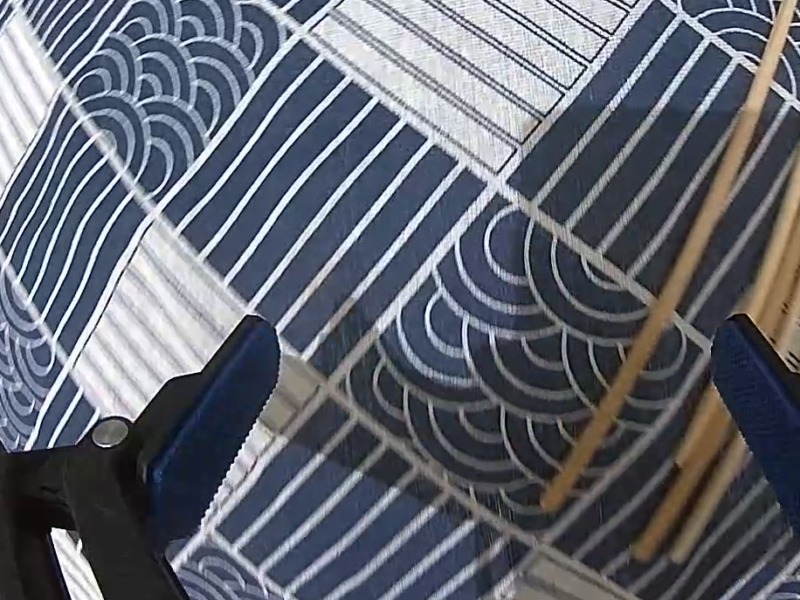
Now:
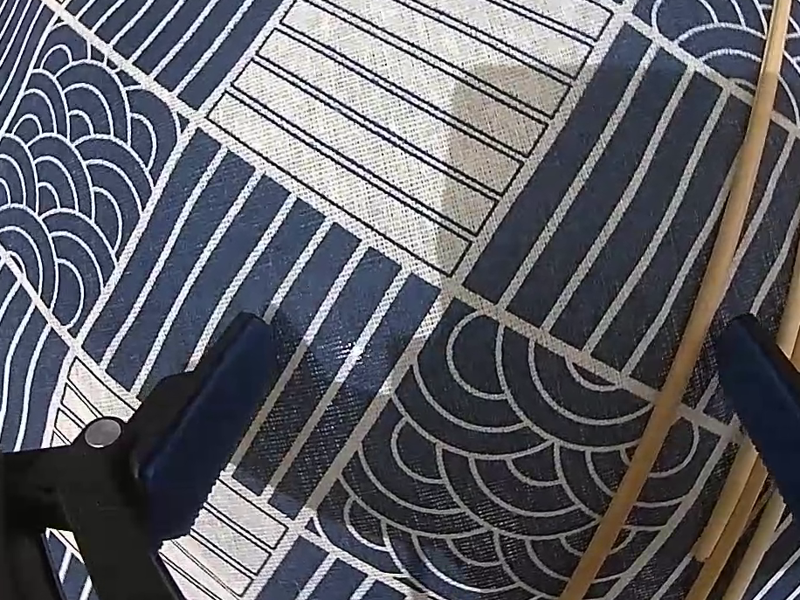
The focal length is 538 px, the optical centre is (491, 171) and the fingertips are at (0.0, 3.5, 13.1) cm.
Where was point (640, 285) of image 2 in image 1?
[648, 202]
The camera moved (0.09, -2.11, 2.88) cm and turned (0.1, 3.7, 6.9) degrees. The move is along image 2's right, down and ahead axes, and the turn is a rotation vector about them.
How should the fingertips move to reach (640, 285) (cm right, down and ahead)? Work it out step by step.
Match in image 1: (648, 202)
Lens distortion: small
With the camera's turn undone = (648, 202) rotated by (-0.1, -3.7, -6.9) degrees = (614, 186)
Parallax in y = 186 - 285 = -99 px
Pixels from centre = 186 - 171 = 15 px
Depth = (focal length * move down - pixels from centre * move ahead) / parallax = (538 * (-2.11) - 15 * 2.88) / (-99) = (-1135.18 - 43.2) / (-99) = -1178.38 / (-99) = 11.9 cm
Right of the camera = (x - centre x) * depth / focal length = (640 - 491) * 11.9 / 538 = 3.3 cm
Down from the camera = (y - centre y) * depth / focal length = (285 - 171) * 11.9 / 538 = 2.5 cm
From the fingertips = (right, down, depth) - fingertips = (3.3, 2.5, 11.9) - (0.0, 3.5, 13.1) = (3.3, -1.0, -1.2) cm
Between the fingers? maybe
